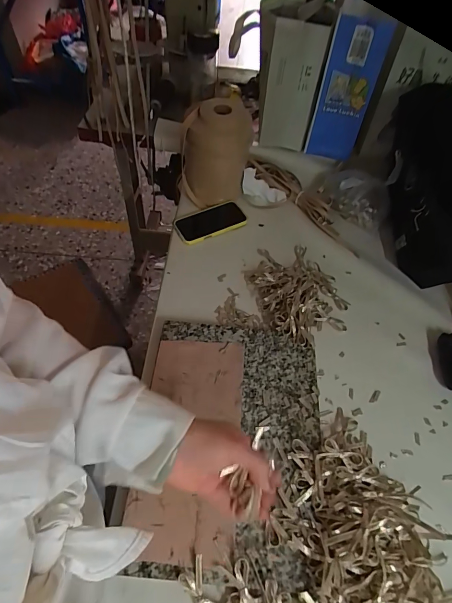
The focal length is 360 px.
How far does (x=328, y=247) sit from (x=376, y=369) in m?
0.302

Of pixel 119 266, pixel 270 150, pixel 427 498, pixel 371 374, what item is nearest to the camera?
pixel 427 498

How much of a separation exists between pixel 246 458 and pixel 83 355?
0.183 m

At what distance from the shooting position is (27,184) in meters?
2.156

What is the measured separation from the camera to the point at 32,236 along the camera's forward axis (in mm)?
1875

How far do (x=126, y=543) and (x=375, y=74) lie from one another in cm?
85.3

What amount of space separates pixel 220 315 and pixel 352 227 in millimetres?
389

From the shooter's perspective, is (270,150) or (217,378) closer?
(217,378)

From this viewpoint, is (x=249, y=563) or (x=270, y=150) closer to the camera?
(x=249, y=563)

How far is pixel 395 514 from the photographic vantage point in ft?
1.642

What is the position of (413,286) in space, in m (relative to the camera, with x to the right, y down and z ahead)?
(0.400, -0.031, 0.770)

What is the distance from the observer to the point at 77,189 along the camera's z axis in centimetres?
214.9

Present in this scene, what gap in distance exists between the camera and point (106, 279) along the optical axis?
1.690m

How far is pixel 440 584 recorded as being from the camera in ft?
1.566

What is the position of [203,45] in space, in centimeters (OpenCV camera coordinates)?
(-5.3, -59.3, 84.0)

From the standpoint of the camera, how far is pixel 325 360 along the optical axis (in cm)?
67.0

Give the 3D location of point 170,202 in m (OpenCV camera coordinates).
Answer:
(-0.294, -0.526, 1.921)

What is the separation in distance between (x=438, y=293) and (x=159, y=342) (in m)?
0.589

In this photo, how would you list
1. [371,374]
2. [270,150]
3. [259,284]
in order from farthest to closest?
[270,150], [259,284], [371,374]

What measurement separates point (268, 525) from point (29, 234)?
1.866m

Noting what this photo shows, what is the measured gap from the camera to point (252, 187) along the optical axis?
2.919 feet

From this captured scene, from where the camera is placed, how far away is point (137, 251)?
1.662 m

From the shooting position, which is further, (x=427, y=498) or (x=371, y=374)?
(x=371, y=374)
